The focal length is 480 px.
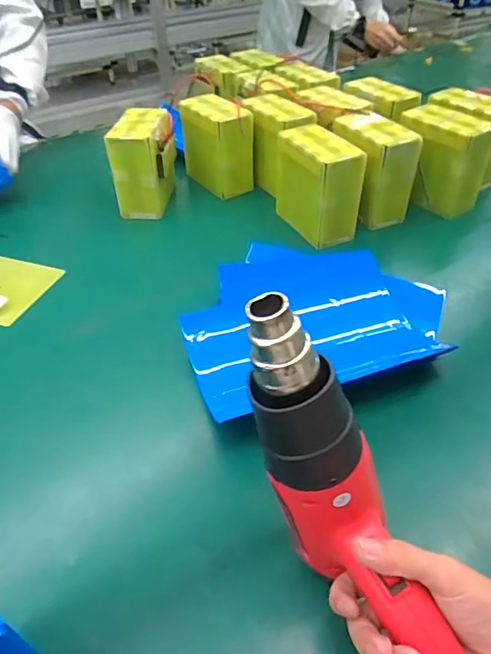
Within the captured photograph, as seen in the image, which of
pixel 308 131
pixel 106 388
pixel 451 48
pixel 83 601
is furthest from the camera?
pixel 451 48

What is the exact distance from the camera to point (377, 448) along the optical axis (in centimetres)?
48.0

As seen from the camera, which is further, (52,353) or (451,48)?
(451,48)

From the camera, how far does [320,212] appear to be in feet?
2.384

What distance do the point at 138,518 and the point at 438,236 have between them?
2.204 feet

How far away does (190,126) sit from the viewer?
870 mm

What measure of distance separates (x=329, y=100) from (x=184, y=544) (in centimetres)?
75.8

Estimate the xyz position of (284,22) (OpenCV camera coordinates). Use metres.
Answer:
(0.138, -1.070, 1.685)

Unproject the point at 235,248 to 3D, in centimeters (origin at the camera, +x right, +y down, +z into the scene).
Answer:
(-1.7, -13.2, 80.4)

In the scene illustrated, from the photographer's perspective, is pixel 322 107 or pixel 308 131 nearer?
pixel 308 131

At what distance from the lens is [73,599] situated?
392mm

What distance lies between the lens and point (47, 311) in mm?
671

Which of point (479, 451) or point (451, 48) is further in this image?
point (451, 48)

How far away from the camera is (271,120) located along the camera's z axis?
2.671 feet

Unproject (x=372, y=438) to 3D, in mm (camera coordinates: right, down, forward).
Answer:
(128, 113, 486)

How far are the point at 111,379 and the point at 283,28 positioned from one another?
160.6cm

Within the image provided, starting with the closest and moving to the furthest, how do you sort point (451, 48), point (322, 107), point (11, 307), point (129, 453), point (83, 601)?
1. point (83, 601)
2. point (129, 453)
3. point (11, 307)
4. point (322, 107)
5. point (451, 48)

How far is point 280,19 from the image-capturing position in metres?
1.698

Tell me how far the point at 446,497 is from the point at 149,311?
43.3cm

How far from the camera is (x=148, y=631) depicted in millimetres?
381

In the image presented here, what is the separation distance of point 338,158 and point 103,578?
1.924ft

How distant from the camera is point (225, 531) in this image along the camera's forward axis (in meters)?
0.437

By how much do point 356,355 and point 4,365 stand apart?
1.407 ft
